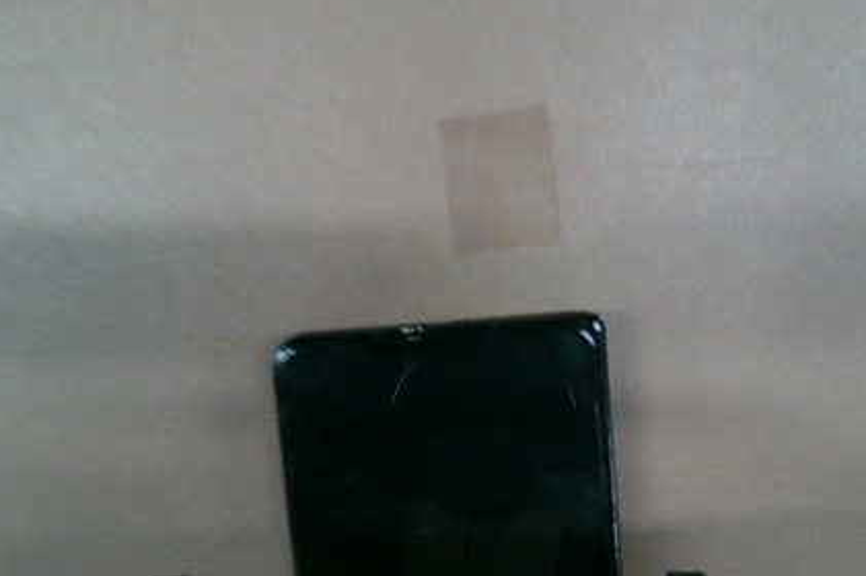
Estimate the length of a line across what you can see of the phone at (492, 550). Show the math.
True size ≈ 7.1 cm
Edges: (294, 565), (618, 541)
Size in the image = √((618 − 294)² + (565 − 541)²) = 325 px
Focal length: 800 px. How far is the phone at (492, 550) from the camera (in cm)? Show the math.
Depth = focal length × true size / size in the image = 800 × 7.1 / 325 = 17.5 cm
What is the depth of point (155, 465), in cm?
18.0
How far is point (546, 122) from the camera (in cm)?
17.1
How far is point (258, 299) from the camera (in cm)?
17.5
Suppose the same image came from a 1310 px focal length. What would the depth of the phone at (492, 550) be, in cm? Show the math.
Depth = focal length × true size / size in the image = 1310 × 7.1 / 325 = 28.6 cm
